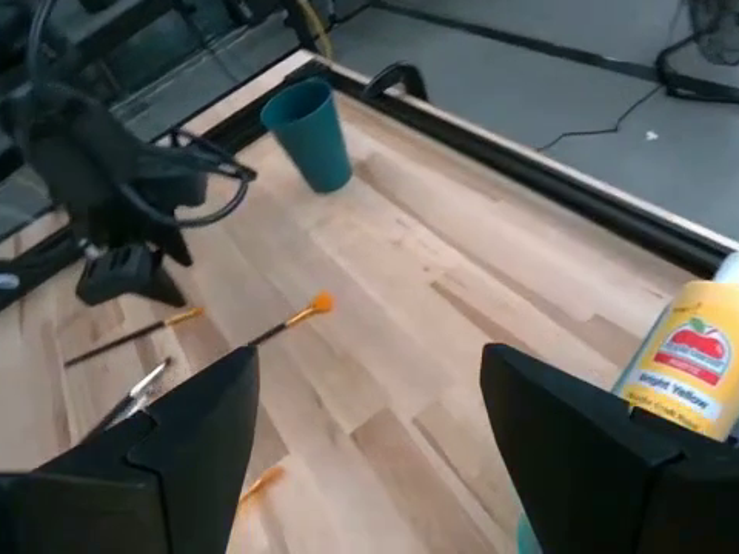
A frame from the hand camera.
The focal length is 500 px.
- Which way should you move, and how far in each direction, so you point directly at the yellow bottle?
- Right by 0.161 metres; down by 0.074 metres
- Tell me the along-axis distance from the gripper's tips to the yellow bottle.
- Around 0.110 metres
- right shift needed to reach the orange-tipped brush @ (x=324, y=302)?
- No
- What distance along the pointing axis separates the jaws from the orange-tipped brush @ (x=324, y=302)?
- Around 0.342 metres
